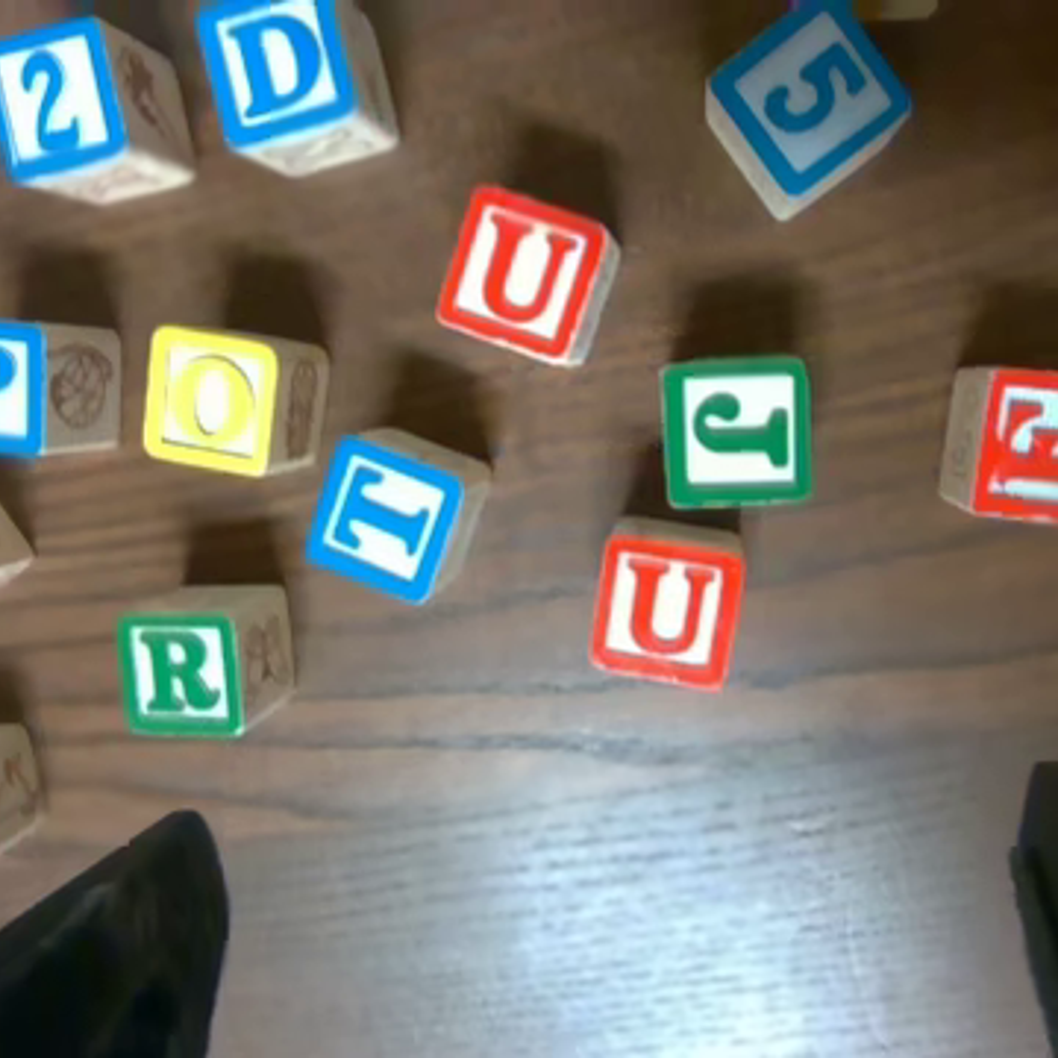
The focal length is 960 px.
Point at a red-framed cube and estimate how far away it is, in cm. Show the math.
Position in the image: (536, 254)
Edge pixels: (456, 253), (604, 302)
Apparent span = sqrt((604 - 456)^2 + (302 - 253)^2) = 156 px
Real span ≈ 3.3 cm
Depth = focal length * real span / apparent span = 960 * 3.3 / 156 = 20.3 cm
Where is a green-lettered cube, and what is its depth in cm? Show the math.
Position in the image: (739, 465)
Edge pixels: (666, 436), (810, 428)
Apparent span = sqrt((810 - 666)^2 + (436 - 428)^2) = 144 px
Real span ≈ 3.0 cm
Depth = focal length * real span / apparent span = 960 * 3.0 / 144 = 20.0 cm
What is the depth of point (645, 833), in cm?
24.9
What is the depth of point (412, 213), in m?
0.232
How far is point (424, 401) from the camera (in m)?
0.239
